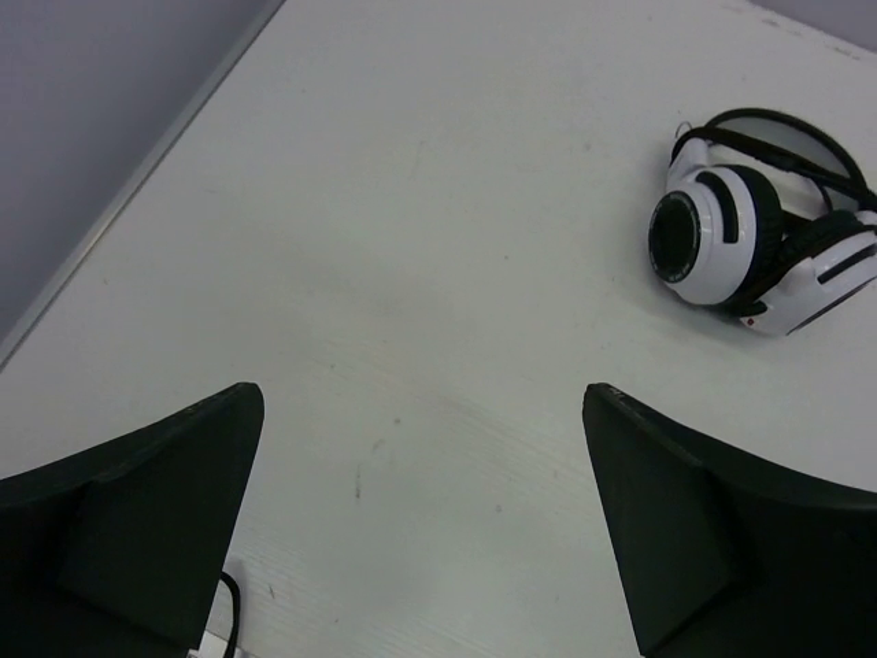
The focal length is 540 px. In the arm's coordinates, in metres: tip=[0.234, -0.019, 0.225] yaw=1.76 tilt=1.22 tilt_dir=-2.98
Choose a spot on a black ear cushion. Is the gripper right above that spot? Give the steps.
Black ear cushion: pixel (765, 199)
Where the gripper would land: (406, 470)
Gap right in the image ≈ 0.225 m
Gap up in the image ≈ 0.161 m
Image right, in the arm's axes = (cos(yaw), sin(yaw)) = (cos(1.76), sin(1.76)) = (-0.188, 0.982)
Image up, in the arm's axes = (-sin(yaw), cos(yaw)) = (-0.982, -0.188)
Move = gap right * image right + gap up * image up = 0.225 * (-0.188, 0.982) + 0.161 * (-0.982, -0.188) = (-0.200, 0.191) m
Target = tip + move = (0.234, -0.019) + (-0.200, 0.191) = (0.034, 0.172) m
Length of the move = sqrt((-0.200)^2 + 0.191^2) = 0.277 m
Lined up (within 0.02 m)? 0.277 >= 0.02, so no
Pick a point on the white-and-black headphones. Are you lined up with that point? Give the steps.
White-and-black headphones: pixel (735, 254)
Where the gripper would land: (406, 470)
Gap right in the image ≈ 0.207 m
Gap up in the image ≈ 0.128 m
Image right, in the arm's axes = (cos(yaw), sin(yaw)) = (cos(1.76), sin(1.76)) = (-0.188, 0.982)
Image up, in the arm's axes = (-sin(yaw), cos(yaw)) = (-0.982, -0.188)
Move = gap right * image right + gap up * image up = 0.207 * (-0.188, 0.982) + 0.128 * (-0.982, -0.188) = (-0.165, 0.179) m
Target = tip + move = (0.234, -0.019) + (-0.165, 0.179) = (0.069, 0.160) m
Length of the move = sqrt((-0.165)^2 + 0.179^2) = 0.243 m
Lined up (within 0.02 m)? 0.243 >= 0.02, so no
